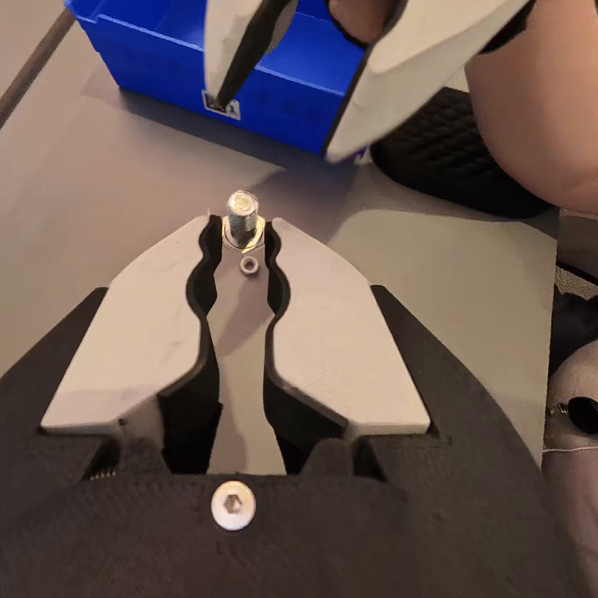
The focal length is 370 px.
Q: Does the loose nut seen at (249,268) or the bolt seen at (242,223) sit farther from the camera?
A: the loose nut
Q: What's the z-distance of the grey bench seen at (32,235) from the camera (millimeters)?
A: 319 millimeters
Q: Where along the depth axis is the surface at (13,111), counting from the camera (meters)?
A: 0.340 meters
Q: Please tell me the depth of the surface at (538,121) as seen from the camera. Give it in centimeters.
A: 30.1 centimeters
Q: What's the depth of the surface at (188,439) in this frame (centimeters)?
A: 30.7 centimeters
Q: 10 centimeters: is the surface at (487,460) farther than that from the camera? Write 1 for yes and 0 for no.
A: 0
